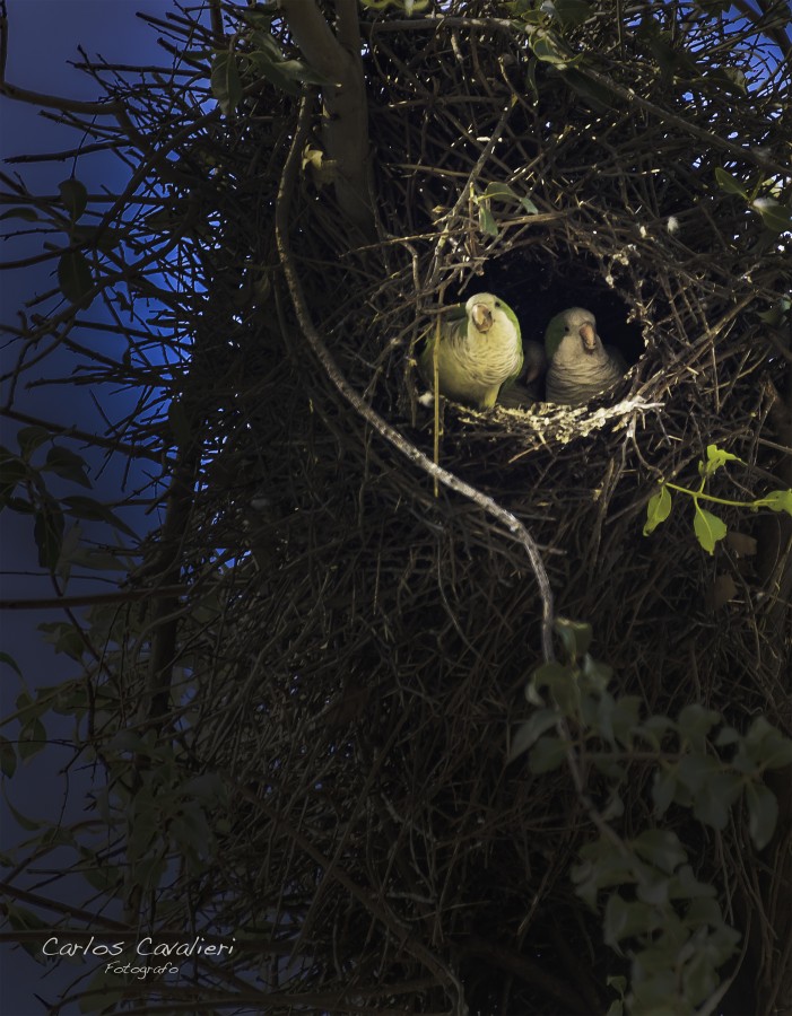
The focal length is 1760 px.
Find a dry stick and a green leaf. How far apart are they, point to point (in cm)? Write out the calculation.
Dry stick: at (370, 414), depth: about 182.0 cm
Green leaf: at (94, 511), depth: about 197.8 cm
Offset in the image plane: about 32.7 cm
Depth offset = 197.8 - 182.0 = 15.8 cm
Total distance = sqrt(offset in the image plane^2 + depth offset^2) = sqrt(32.7^2 + 15.8^2) = 36.3 cm
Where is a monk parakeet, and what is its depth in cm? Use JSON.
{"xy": [475, 351], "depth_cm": 202.5}
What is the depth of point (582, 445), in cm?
197.2
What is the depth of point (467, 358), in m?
2.029
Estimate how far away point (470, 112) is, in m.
2.029
